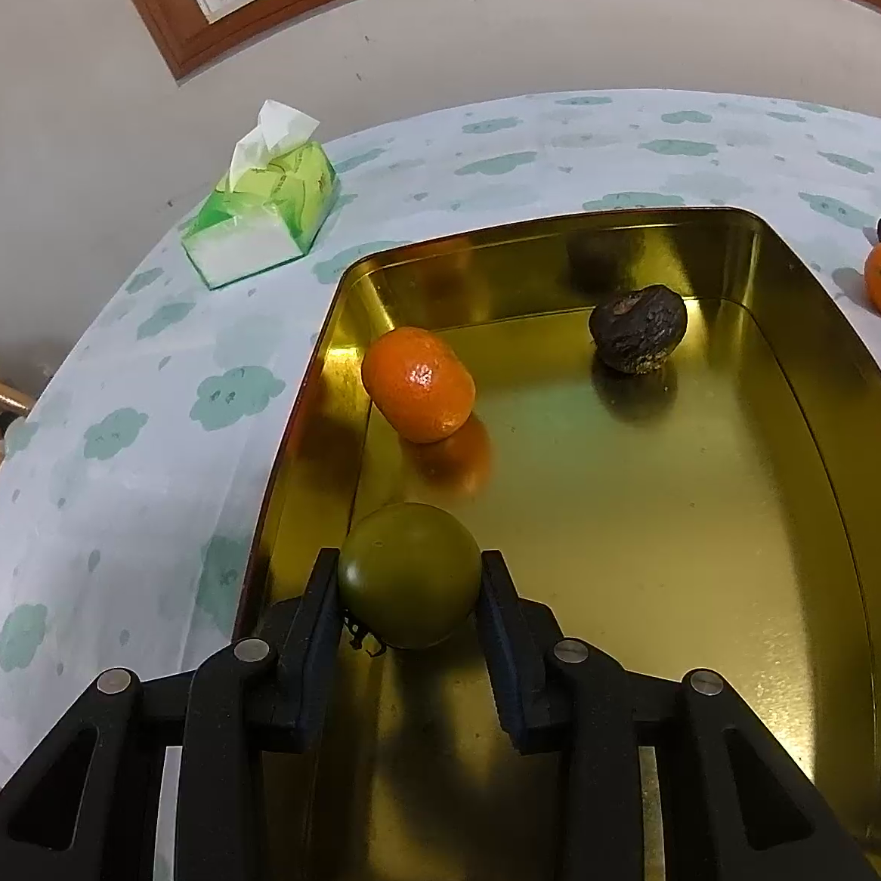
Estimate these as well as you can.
Query: Looking from the camera, on which side of the yellow-green fruit at [410, 562] would you fail to find the dark wrinkled fruit at [637, 330], right or left?
Result: left
Query: In the camera's image, would moving the dark wrinkled fruit at [637, 330] straight to the left head it toward the yellow-green fruit at [410, 562]?
Result: yes
Query: If the true camera distance of the dark wrinkled fruit at [637, 330] were mistakenly recorded as the distance of the yellow-green fruit at [410, 562], would the recorded value for the yellow-green fruit at [410, 562] be too high or too low?
Result: too high
